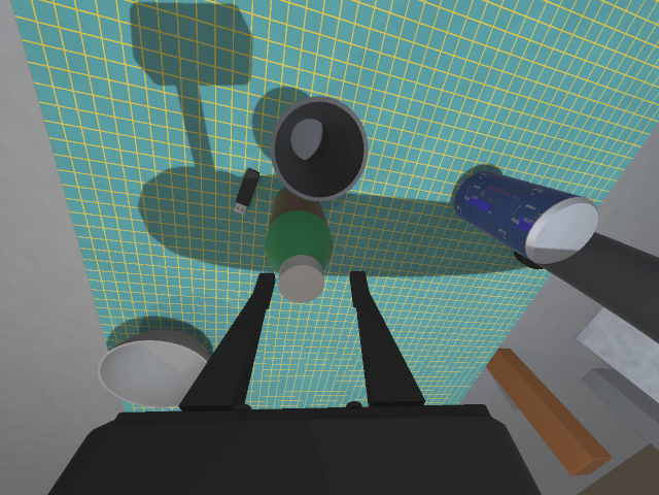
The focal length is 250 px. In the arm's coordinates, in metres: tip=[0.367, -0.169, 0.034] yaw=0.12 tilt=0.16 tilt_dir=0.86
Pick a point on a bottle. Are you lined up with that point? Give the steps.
Bottle: at (298, 245)
Spot straight below the gripper: (311, 271)
Error right in the image ≈ -0.008 m
Error up in the image ≈ 0.006 m
Image right, in the arm's axes = (cos(yaw), sin(yaw)) = (cos(0.12), sin(0.12)) = (0.993, 0.120)
Image up, in the arm's axes = (-sin(yaw), cos(yaw)) = (-0.120, 0.993)
Move = error right × image right + error up × image up = -0.008 × (0.993, 0.120) + 0.006 × (-0.120, 0.993) = (-0.009, 0.005) m
Goal = tip + move = (0.367, -0.169) + (-0.009, 0.005) = (0.358, -0.164) m
Length of the move = √((-0.009)² + 0.005²) = 0.010 m
Lined up (within 0.02 m)? 0.010 < 0.02, so yes
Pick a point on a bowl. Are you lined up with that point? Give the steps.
Bowl: at (153, 367)
Spot straight below the gripper: (311, 271)
Error right in the image ≈ -0.244 m
Error up in the image ≈ -0.251 m
Image right, in the arm's axes = (cos(yaw), sin(yaw)) = (cos(0.12), sin(0.12)) = (0.993, 0.120)
Image up, in the arm's axes = (-sin(yaw), cos(yaw)) = (-0.120, 0.993)
Move = error right × image right + error up × image up = -0.244 × (0.993, 0.120) + (-0.251) × (-0.120, 0.993) = (-0.212, -0.279) m
Goal = tip + move = (0.367, -0.169) + (-0.212, -0.279) = (0.155, -0.448) m
Length of the move = √((-0.212)² + (-0.279)²) = 0.350 m
Lined up (within 0.02 m)? 0.350 ≥ 0.02, so no
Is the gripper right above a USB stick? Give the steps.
USB stick: at (246, 190)
Spot straight below the gripper: (311, 271)
Error right in the image ≈ -0.062 m
Error up in the image ≈ 0.014 m
Image right, in the arm's axes = (cos(yaw), sin(yaw)) = (cos(0.12), sin(0.12)) = (0.993, 0.120)
Image up, in the arm's axes = (-sin(yaw), cos(yaw)) = (-0.120, 0.993)
Move = error right × image right + error up × image up = -0.062 × (0.993, 0.120) + 0.014 × (-0.120, 0.993) = (-0.063, 0.006) m
Goal = tip + move = (0.367, -0.169) + (-0.063, 0.006) = (0.304, -0.163) m
Length of the move = √((-0.063)² + 0.006²) = 0.063 m
Lined up (within 0.02 m)? 0.063 ≥ 0.02, so no
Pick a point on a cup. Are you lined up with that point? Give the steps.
Cup: at (318, 149)
Spot straight below the gripper: (311, 271)
Error right in the image ≈ 0.021 m
Error up in the image ≈ 0.055 m
Image right, in the arm's axes = (cos(yaw), sin(yaw)) = (cos(0.12), sin(0.12)) = (0.993, 0.120)
Image up, in the arm's axes = (-sin(yaw), cos(yaw)) = (-0.120, 0.993)
Move = error right × image right + error up × image up = 0.021 × (0.993, 0.120) + 0.055 × (-0.120, 0.993) = (0.014, 0.057) m
Goal = tip + move = (0.367, -0.169) + (0.014, 0.057) = (0.381, -0.112) m
Length of the move = √(0.014² + 0.057²) = 0.059 m
Lined up (within 0.02 m)? 0.059 ≥ 0.02, so no
